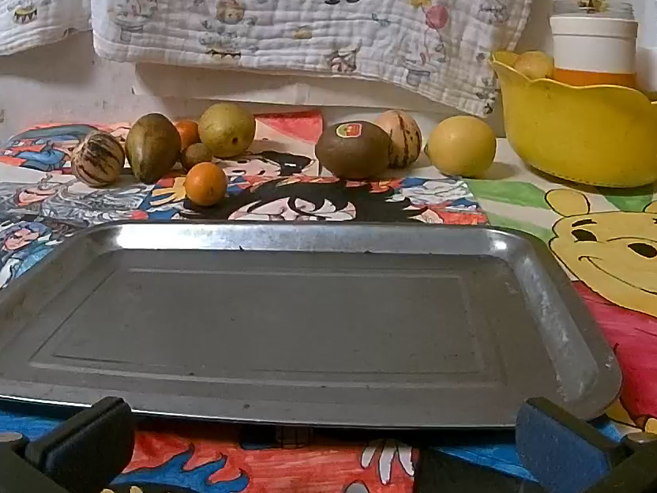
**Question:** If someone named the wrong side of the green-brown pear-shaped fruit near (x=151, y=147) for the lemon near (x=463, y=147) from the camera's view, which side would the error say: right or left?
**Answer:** Left

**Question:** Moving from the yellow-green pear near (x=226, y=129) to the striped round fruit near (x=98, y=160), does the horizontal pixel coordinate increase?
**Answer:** No

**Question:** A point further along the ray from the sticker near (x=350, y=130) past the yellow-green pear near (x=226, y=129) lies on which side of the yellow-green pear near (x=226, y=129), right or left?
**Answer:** Left

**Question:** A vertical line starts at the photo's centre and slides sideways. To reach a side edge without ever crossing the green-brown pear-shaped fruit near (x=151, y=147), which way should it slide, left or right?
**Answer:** Right

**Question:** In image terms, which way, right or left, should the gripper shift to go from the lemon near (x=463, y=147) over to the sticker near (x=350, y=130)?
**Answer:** Left

